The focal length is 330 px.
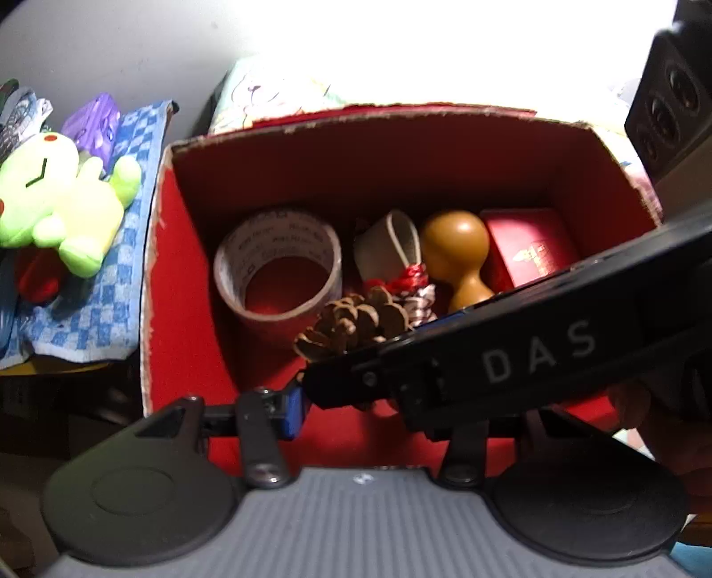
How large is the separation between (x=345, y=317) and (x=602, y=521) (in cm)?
11.1

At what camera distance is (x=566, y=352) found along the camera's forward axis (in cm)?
4.8

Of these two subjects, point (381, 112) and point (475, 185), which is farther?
point (475, 185)

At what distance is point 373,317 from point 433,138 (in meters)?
0.128

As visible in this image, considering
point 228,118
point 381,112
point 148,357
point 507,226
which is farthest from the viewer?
point 228,118

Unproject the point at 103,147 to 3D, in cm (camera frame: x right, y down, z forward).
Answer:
(-35.5, -20.1, 30.5)

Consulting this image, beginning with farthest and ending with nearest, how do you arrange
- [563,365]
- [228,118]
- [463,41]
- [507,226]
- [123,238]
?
[463,41] → [228,118] → [123,238] → [507,226] → [563,365]

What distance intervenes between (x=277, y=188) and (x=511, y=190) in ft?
0.608

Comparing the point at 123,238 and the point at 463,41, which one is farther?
the point at 463,41

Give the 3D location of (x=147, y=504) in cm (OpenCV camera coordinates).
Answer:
(-4.1, 3.9, 4.2)

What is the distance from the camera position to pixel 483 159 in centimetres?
21.0

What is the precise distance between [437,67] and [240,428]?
0.549 meters

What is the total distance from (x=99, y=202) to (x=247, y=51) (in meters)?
0.369

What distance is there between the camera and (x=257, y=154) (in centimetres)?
16.6

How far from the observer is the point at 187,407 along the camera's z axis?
3.37 inches

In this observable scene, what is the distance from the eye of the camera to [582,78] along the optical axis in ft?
1.637

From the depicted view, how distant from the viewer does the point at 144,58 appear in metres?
0.355

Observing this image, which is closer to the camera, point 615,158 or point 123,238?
point 615,158

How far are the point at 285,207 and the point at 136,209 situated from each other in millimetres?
230

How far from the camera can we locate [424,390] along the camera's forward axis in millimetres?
64

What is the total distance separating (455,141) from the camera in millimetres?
192

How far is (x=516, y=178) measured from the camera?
235mm

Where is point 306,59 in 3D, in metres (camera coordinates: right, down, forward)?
(-0.094, -0.370, 0.415)
